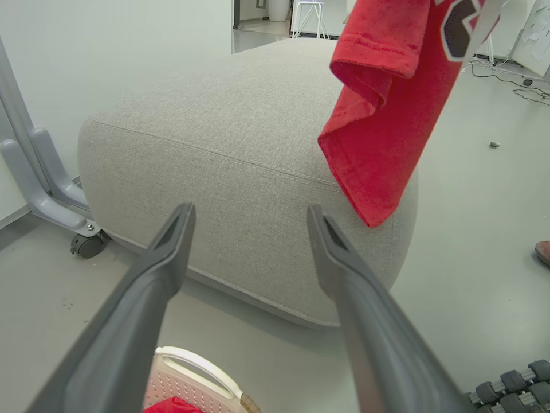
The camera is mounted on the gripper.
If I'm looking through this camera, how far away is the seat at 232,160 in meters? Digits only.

0.364

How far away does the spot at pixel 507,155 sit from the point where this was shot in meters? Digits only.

1.281

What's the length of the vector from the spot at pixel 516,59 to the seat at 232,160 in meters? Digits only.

4.102

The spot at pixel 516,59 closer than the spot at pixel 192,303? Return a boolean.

false

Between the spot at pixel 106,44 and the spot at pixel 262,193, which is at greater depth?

spot at pixel 106,44

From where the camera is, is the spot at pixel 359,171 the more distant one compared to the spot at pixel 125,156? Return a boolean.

false

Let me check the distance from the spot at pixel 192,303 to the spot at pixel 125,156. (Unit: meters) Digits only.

0.313

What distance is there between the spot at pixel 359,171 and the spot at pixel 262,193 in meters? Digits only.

0.118

